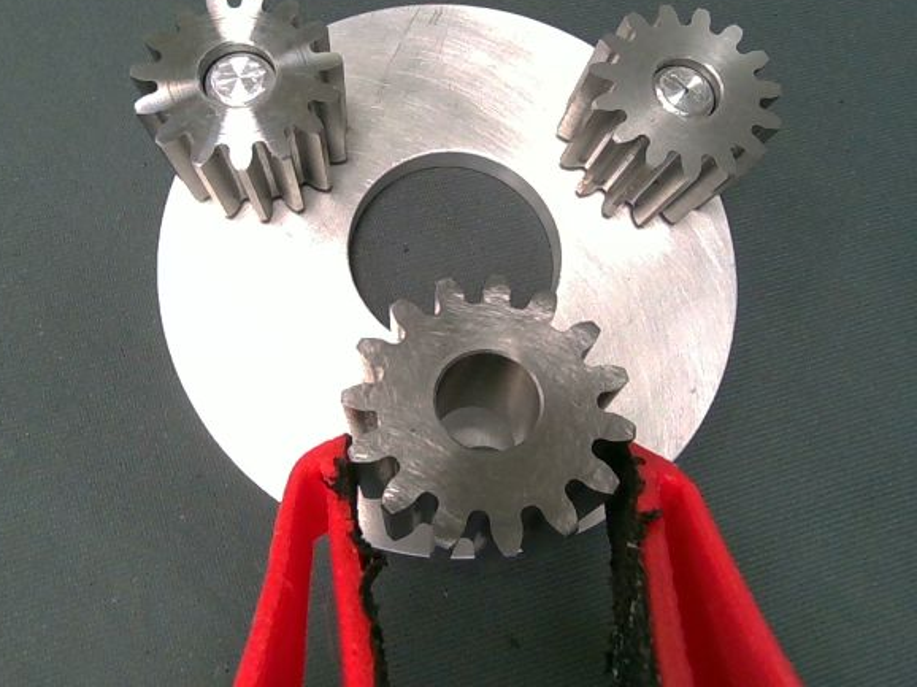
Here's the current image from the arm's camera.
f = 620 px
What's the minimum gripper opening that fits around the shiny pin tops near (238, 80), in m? 0.014 meters
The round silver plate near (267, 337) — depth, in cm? 14.9 centimeters
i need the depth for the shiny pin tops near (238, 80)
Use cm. 13.7 centimeters
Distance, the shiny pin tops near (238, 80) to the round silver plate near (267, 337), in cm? 5.9 centimeters
